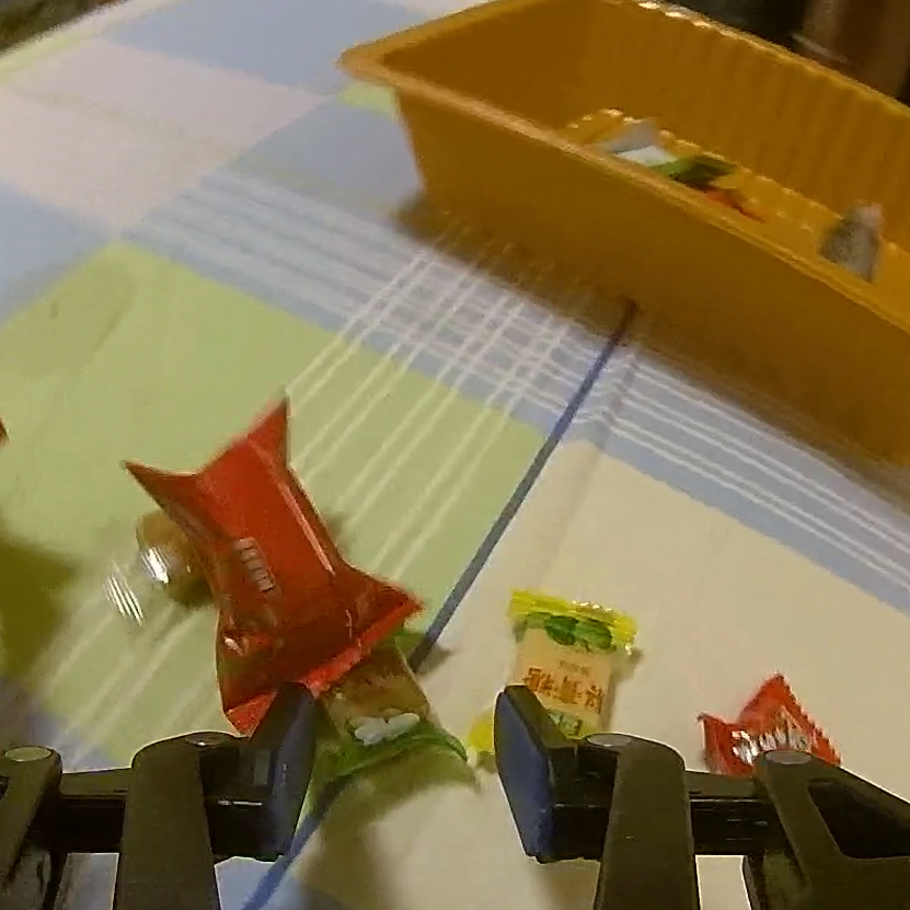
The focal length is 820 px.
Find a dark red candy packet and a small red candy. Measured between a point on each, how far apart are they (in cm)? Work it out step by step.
Dark red candy packet: at (774, 721), depth ≈ 17.7 cm
Small red candy: at (299, 612), depth ≈ 16.6 cm
Offset in the image plane ≈ 11.4 cm
Depth offset = 17.7 − 16.6 = 1.1 cm
Straight-line distance = √(offset in the image plane² + depth offset²) = √(11.4² + 1.1²) = 11.5 cm
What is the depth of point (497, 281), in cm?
28.5
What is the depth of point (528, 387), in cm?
25.5
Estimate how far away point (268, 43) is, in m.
0.404
